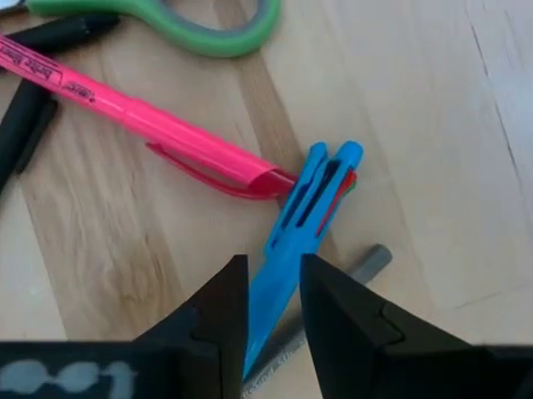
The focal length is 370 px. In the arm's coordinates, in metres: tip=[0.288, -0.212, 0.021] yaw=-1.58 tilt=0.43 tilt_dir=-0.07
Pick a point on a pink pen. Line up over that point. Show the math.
Pink pen: pixel (105, 103)
Where the gripper would land: (274, 269)
Offset right in the image ~ -0.057 m
Offset up in the image ~ 0.056 m
Image right, in the arm's axes = (cos(yaw), sin(yaw)) = (cos(-1.58), sin(-1.58)) = (-0.009, -1.000)
Image up, in the arm's axes = (-sin(yaw), cos(yaw)) = (1.000, -0.009)
Move = offset right * image right + offset up * image up = -0.057 * (-0.009, -1.000) + 0.056 * (1.000, -0.009) = (0.057, 0.056) m
Goal = tip + move = (0.288, -0.212) + (0.057, 0.056) = (0.345, -0.156) m
Distance to move = sqrt(0.057**2 + 0.056**2) = 0.080 m
Lined up to begin with (within 0.02 m)? 0.080 >= 0.02, so no
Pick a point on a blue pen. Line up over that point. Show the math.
Blue pen: pixel (316, 195)
Where the gripper would land: (274, 269)
Offset right in the image ~ 0.015 m
Offset up in the image ~ 0.025 m
Image right, in the arm's axes = (cos(yaw), sin(yaw)) = (cos(-1.58), sin(-1.58)) = (-0.009, -1.000)
Image up, in the arm's axes = (-sin(yaw), cos(yaw)) = (1.000, -0.009)
Move = offset right * image right + offset up * image up = 0.015 * (-0.009, -1.000) + 0.025 * (1.000, -0.009) = (0.025, -0.015) m
Goal = tip + move = (0.288, -0.212) + (0.025, -0.015) = (0.313, -0.227) m
Distance to move = sqrt(0.025**2 + (-0.015)**2) = 0.029 m
Lined up to begin with (within 0.02 m)? 0.029 >= 0.02, so no
